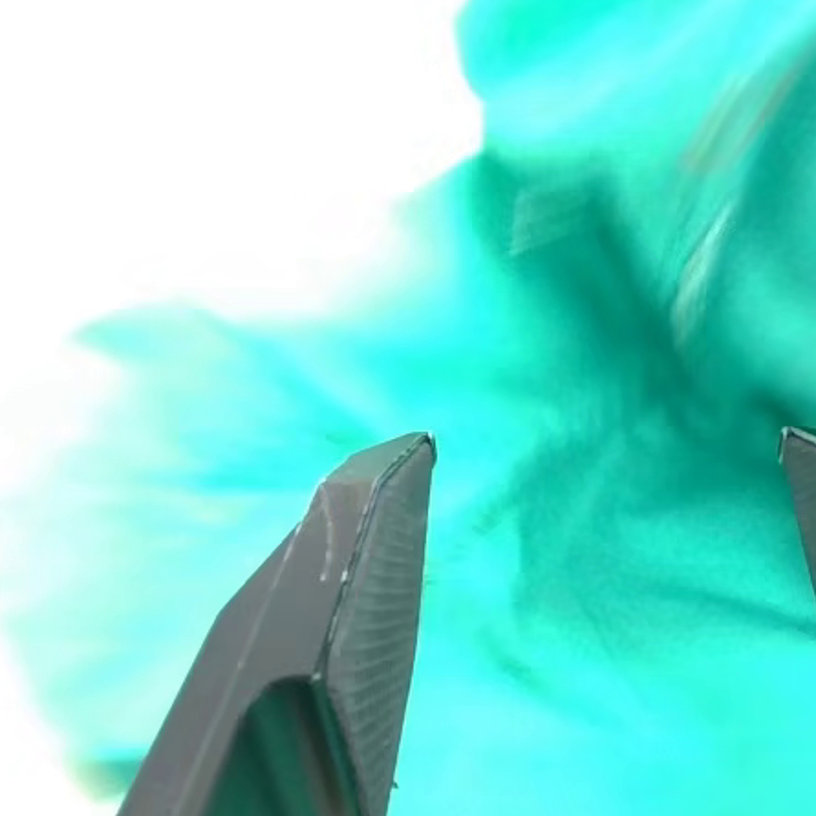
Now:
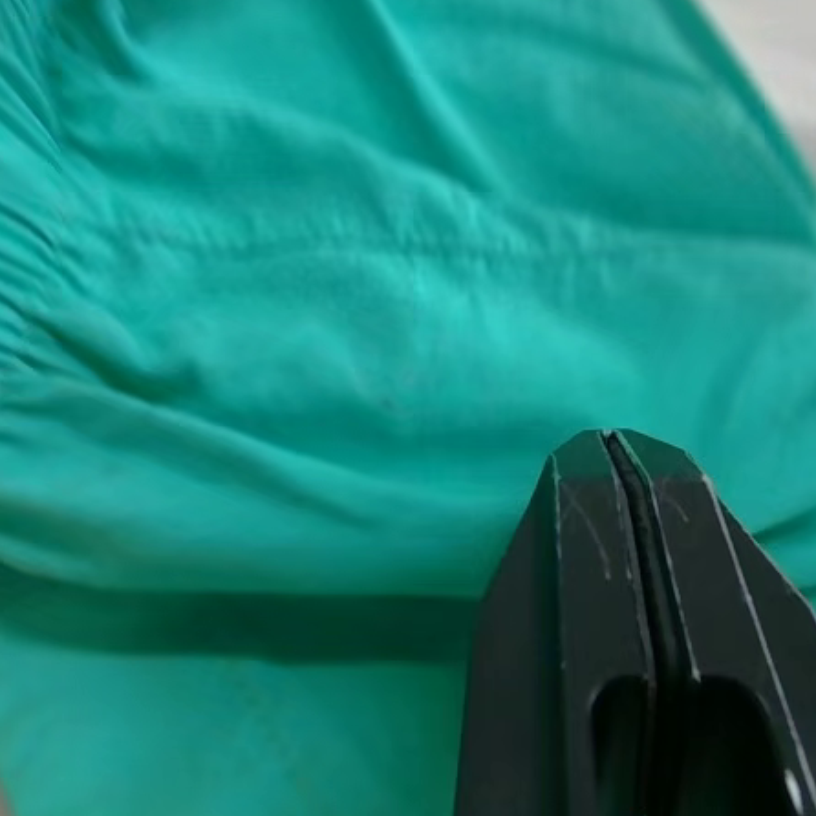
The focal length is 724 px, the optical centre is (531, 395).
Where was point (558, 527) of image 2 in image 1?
on the gripper
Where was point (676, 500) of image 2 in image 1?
on the gripper
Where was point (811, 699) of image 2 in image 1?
on the gripper
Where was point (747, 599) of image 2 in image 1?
on the gripper
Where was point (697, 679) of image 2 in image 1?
on the gripper
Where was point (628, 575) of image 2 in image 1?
on the gripper
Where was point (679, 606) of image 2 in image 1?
on the gripper
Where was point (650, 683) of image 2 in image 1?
on the gripper
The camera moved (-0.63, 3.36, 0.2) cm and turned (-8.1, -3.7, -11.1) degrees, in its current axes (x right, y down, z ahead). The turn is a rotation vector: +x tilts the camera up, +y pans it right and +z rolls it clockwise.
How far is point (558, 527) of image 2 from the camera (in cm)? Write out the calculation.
Same point in image 1: it moves with the camera, so can't triangulate
Depth ≈ 6.7 cm
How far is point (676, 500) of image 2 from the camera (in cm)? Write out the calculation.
Same point in image 1: it moves with the camera, so can't triangulate
Depth ≈ 7.1 cm
